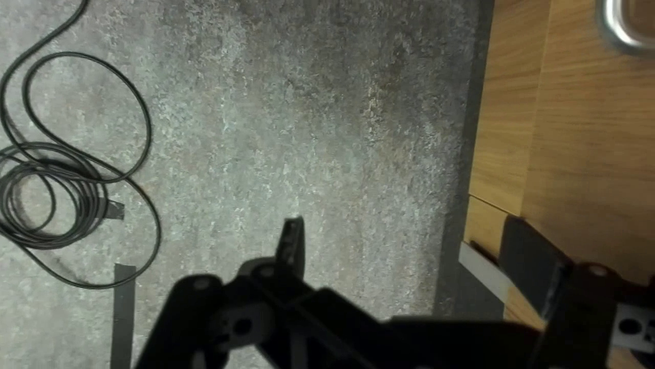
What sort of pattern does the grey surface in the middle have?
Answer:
Mottled and speckled
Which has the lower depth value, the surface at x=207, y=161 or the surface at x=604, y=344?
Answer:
the surface at x=604, y=344
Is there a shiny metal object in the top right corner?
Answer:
Yes, there is
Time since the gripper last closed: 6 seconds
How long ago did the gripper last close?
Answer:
6 seconds
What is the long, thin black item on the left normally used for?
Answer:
Carrying power or signals
